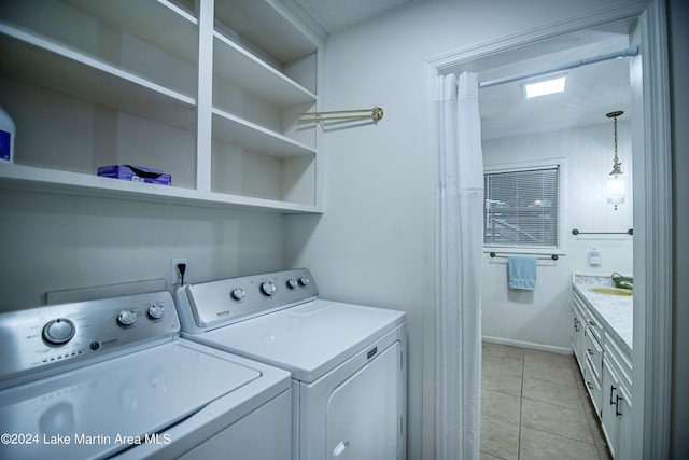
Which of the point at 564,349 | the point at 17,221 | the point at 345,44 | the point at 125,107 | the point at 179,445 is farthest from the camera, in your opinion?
the point at 564,349

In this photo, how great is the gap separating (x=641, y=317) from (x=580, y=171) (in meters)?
2.85

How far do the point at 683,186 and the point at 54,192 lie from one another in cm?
217

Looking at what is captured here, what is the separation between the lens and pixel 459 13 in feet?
4.84

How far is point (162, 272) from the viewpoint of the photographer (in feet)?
4.40

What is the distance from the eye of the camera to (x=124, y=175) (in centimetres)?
99

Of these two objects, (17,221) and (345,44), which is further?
(345,44)

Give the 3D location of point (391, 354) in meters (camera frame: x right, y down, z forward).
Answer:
(0.21, 0.57, 1.37)

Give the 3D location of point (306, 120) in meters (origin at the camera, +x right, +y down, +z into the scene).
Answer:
(-0.24, -0.69, 1.87)

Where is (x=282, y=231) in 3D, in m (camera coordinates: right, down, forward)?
(-0.42, 0.01, 2.02)

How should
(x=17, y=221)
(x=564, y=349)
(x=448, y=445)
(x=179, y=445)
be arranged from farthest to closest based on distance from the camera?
1. (x=564, y=349)
2. (x=448, y=445)
3. (x=17, y=221)
4. (x=179, y=445)

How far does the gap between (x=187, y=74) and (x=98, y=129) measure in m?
0.50

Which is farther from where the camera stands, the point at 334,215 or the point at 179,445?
the point at 334,215

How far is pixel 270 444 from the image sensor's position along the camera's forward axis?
797 mm

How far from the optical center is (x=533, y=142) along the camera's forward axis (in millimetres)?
3535

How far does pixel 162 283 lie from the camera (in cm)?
134

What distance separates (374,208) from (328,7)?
1.11 m

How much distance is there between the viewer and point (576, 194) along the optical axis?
11.0 ft

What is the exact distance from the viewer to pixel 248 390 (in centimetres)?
78

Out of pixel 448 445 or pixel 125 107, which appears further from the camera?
pixel 448 445

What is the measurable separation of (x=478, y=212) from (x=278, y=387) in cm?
119

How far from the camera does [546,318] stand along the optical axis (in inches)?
137

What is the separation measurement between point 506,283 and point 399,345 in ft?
9.18
